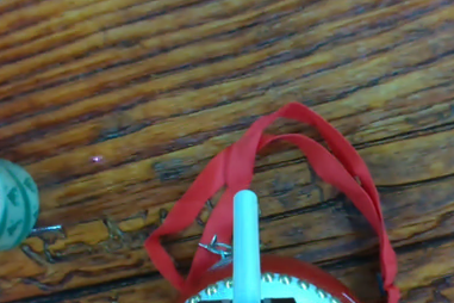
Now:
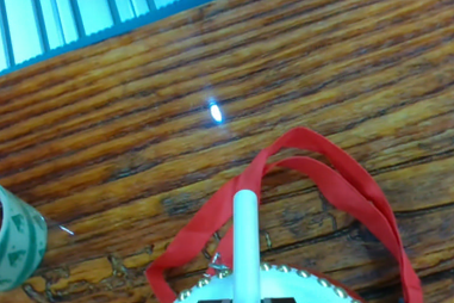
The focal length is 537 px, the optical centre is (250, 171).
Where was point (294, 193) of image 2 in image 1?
[285, 163]
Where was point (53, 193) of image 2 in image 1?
[39, 152]
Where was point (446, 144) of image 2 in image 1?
[432, 120]
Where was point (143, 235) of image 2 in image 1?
[137, 200]
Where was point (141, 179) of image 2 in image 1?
[130, 141]
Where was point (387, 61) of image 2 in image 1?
[384, 24]
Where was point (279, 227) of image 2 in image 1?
[269, 197]
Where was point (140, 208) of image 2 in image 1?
[131, 172]
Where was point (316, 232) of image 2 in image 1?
[304, 202]
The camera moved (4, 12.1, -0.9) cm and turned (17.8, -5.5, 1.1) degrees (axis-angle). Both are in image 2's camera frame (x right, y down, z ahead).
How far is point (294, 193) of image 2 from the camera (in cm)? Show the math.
Match in image 1: (285, 163)
Lens distortion: small
With the camera's turn undone = (285, 163) rotated by (-17.8, 5.5, -1.1) degrees = (342, 334)
Shift in y = 334 - 193 = 141 px
Pixels from centre = 334 - 171 = 163 px
Depth = (focal length × move down - pixels from centre × move ahead) / shift = (537 × 12.1 - 163 × (-0.9)) / 141 = (6497.7 - (-146.7)) / 141 = 6644.4 / 141 = 47.1 cm
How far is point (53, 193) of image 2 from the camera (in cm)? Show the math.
Match in image 1: (39, 152)
Lens distortion: small
With the camera's turn undone = (39, 152) rotated by (-17.8, 5.5, -1.1) degrees = (91, 324)
Shift in y = 324 - 193 = 131 px
Pixels from centre = 324 - 171 = 153 px
Depth = (focal length × move down - pixels from centre × move ahead) / shift = (537 × 12.1 - 153 × (-0.9)) / 131 = (6497.7 - (-137.7)) / 131 = 6635.4 / 131 = 50.7 cm
